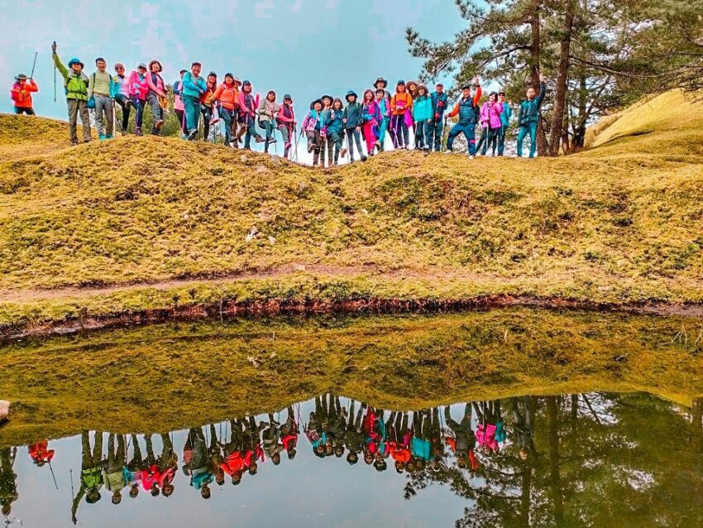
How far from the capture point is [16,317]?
33.2 feet

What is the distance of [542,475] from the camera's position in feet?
15.4

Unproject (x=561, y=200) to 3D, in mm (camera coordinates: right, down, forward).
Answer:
(7290, -2200, 16422)

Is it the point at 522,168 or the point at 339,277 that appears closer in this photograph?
the point at 339,277

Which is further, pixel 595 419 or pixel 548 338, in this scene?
pixel 548 338

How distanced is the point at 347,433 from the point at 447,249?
10.1 meters

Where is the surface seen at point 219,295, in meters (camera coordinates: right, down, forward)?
(-3.26, 0.79, 11.69)

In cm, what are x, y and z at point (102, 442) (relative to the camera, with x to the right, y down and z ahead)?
(-295, 212, 561)

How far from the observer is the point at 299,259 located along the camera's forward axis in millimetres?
14234

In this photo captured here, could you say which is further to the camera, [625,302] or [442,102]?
[442,102]

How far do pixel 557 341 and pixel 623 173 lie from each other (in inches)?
482

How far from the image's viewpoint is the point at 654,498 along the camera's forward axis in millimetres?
4168

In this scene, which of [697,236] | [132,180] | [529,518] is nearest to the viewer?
[529,518]

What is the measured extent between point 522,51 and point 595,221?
42.1 ft

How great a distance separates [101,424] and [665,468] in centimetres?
643

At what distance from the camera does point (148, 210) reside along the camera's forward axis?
15.7m

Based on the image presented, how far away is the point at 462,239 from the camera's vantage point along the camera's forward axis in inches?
611

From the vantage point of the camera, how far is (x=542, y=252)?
1463cm

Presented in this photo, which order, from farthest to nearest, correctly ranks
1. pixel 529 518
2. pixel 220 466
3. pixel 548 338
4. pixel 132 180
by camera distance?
1. pixel 132 180
2. pixel 548 338
3. pixel 220 466
4. pixel 529 518

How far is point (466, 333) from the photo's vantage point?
989 centimetres

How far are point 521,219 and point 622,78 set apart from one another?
12051mm

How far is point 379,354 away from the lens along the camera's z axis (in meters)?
8.64

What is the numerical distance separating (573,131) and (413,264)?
2269 cm
